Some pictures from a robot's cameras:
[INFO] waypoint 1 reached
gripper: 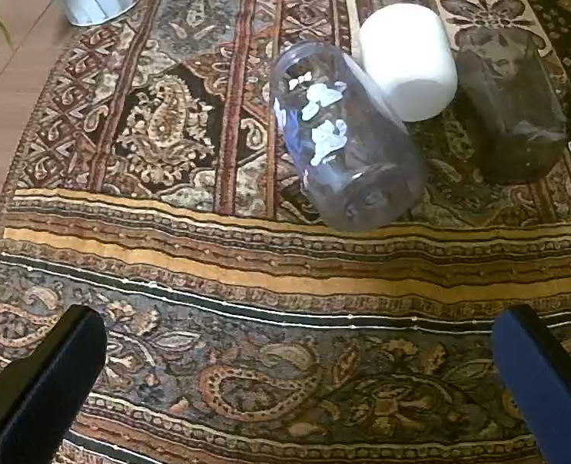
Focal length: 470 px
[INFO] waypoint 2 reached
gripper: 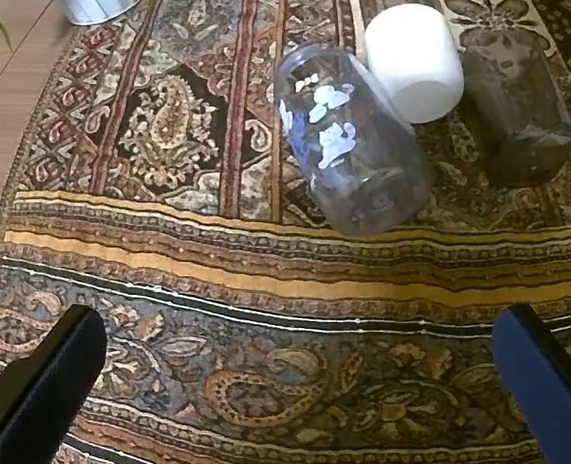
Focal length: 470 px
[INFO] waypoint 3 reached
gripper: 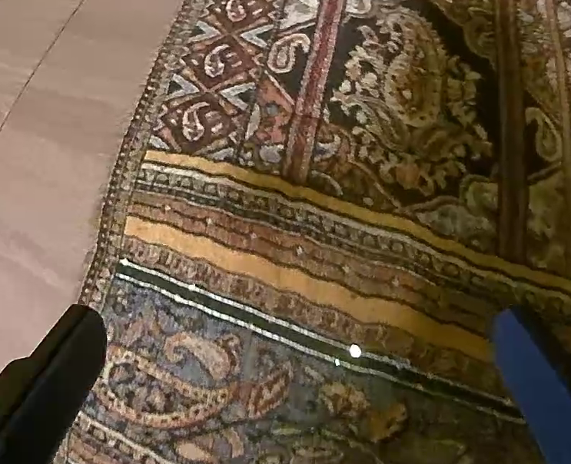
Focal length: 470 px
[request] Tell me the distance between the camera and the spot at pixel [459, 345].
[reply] 18.4 centimeters
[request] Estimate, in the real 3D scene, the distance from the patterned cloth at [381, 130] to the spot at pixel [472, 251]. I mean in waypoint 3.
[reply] 7.2 centimeters
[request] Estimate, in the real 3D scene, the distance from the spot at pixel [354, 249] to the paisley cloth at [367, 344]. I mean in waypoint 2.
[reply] 6.0 centimeters
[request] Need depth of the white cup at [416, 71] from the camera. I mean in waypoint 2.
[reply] 28.4 centimeters
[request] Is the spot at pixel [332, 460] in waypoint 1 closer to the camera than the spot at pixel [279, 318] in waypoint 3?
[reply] no
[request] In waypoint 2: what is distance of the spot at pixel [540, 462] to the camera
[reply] 21.5 centimeters
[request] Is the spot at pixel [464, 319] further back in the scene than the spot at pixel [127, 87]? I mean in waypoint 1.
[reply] no
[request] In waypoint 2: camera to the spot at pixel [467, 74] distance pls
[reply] 30.6 centimeters
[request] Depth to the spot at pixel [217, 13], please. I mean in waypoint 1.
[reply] 41.8 centimeters
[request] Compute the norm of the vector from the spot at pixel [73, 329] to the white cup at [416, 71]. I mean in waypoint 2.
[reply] 26.2 centimeters
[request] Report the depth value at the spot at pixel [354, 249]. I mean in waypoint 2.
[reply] 28.8 centimeters
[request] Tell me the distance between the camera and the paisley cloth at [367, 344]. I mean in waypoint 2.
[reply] 26.3 centimeters
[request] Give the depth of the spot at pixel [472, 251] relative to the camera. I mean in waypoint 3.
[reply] 19.6 centimeters
